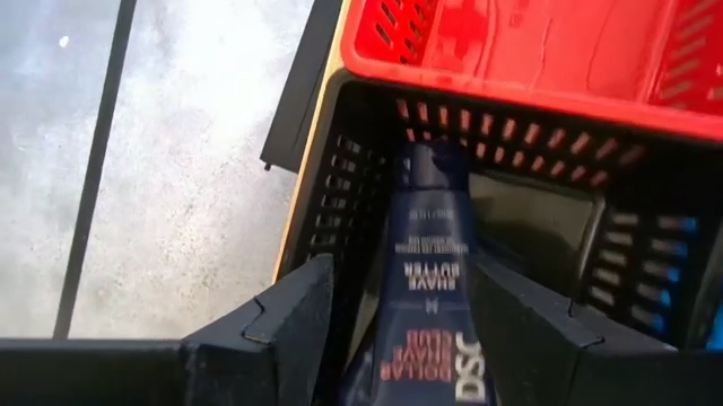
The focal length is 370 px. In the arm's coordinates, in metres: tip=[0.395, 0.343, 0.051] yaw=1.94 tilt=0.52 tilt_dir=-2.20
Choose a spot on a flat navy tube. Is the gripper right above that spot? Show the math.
Flat navy tube: at (429, 271)
Where the gripper would land: (406, 267)
Offset right in the picture ≈ 0.008 m
Offset up in the picture ≈ -0.001 m
Picture right, in the arm's axes = (cos(yaw), sin(yaw)) = (cos(1.94), sin(1.94)) = (-0.361, 0.933)
Picture up, in the arm's axes = (-sin(yaw), cos(yaw)) = (-0.933, -0.361)
Move = offset right · picture right + offset up · picture up = 0.008 · (-0.361, 0.933) + (-0.001) · (-0.933, -0.361) = (-0.002, 0.008) m
Target = tip + move = (0.395, 0.343) + (-0.002, 0.008) = (0.393, 0.351) m
Length of the move = √((-0.002)² + 0.008²) = 0.008 m
Lined up (within 0.02 m)? 0.008 < 0.02, so yes
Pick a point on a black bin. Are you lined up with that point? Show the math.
Black bin: at (340, 192)
Where the gripper would land: (406, 267)
Offset right in the picture ≈ -0.023 m
Offset up in the picture ≈ 0.025 m
Picture right, in the arm's axes = (cos(yaw), sin(yaw)) = (cos(1.94), sin(1.94)) = (-0.361, 0.933)
Picture up, in the arm's axes = (-sin(yaw), cos(yaw)) = (-0.933, -0.361)
Move = offset right · picture right + offset up · picture up = -0.023 · (-0.361, 0.933) + 0.025 · (-0.933, -0.361) = (-0.015, -0.030) m
Target = tip + move = (0.395, 0.343) + (-0.015, -0.030) = (0.380, 0.313) m
Length of the move = √((-0.015)² + (-0.030)²) = 0.034 m
Lined up (within 0.02 m)? 0.034 ≥ 0.02, so no
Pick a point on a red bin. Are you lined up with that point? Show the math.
Red bin: at (508, 46)
Where the gripper would land: (406, 267)
Offset right in the picture ≈ 0.037 m
Offset up in the picture ≈ 0.087 m
Picture right, in the arm's axes = (cos(yaw), sin(yaw)) = (cos(1.94), sin(1.94)) = (-0.361, 0.933)
Picture up, in the arm's axes = (-sin(yaw), cos(yaw)) = (-0.933, -0.361)
Move = offset right · picture right + offset up · picture up = 0.037 · (-0.361, 0.933) + 0.087 · (-0.933, -0.361) = (-0.095, 0.003) m
Target = tip + move = (0.395, 0.343) + (-0.095, 0.003) = (0.300, 0.346) m
Length of the move = √((-0.095)² + 0.003²) = 0.095 m
Lined up (within 0.02 m)? 0.095 ≥ 0.02, so no
